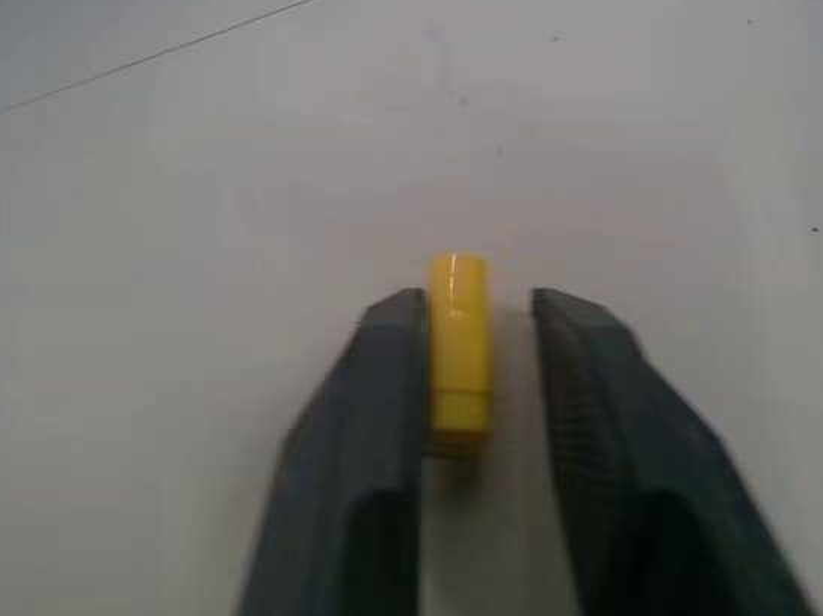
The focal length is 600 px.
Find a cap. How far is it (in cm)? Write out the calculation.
Location: (456, 352)
Edge pixels: (456, 253), (461, 454)
Span in the image = √((461 − 456)² + (454 − 253)²) = 201 px
Actual span ≈ 3.2 cm
Distance from the camera = focal length × actual span ÷ span in the image = 600 × 3.2 ÷ 201 = 9.6 cm
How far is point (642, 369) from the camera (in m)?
0.077
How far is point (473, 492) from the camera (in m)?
0.092
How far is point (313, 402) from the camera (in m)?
0.071
